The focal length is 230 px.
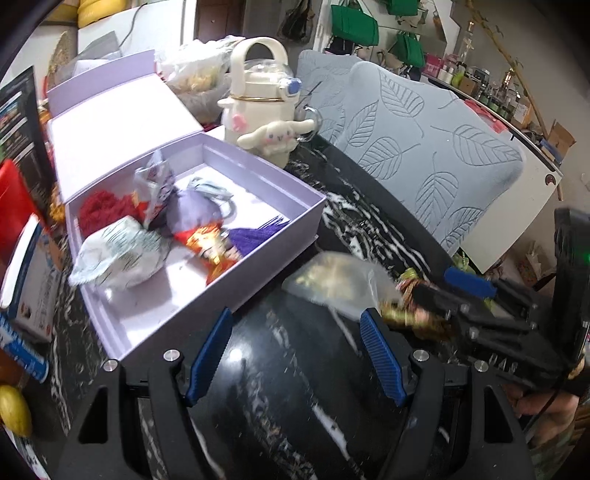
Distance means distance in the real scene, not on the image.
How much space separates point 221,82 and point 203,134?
0.703ft

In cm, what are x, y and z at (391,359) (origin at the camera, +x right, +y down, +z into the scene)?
(3.7, 4.1, 7.3)

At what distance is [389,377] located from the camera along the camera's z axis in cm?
7.1

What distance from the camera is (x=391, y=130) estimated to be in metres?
0.411

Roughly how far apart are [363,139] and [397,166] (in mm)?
105

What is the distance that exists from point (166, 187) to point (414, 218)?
0.334 meters

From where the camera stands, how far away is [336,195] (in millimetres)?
313

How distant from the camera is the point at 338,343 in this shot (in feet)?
0.596

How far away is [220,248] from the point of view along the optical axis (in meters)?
0.186

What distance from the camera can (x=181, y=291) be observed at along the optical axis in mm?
186

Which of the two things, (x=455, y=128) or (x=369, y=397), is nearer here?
(x=369, y=397)

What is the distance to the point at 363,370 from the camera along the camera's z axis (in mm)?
168

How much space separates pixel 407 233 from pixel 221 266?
245 millimetres

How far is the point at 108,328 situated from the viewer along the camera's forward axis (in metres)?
0.115

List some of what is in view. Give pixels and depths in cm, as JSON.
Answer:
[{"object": "open lilac box", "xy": [258, 266], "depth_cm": 17.7}]

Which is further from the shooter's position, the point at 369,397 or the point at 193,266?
the point at 193,266

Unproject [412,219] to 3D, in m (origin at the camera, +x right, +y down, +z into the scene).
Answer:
(0.182, -0.047, 0.311)

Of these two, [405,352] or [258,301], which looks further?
[258,301]
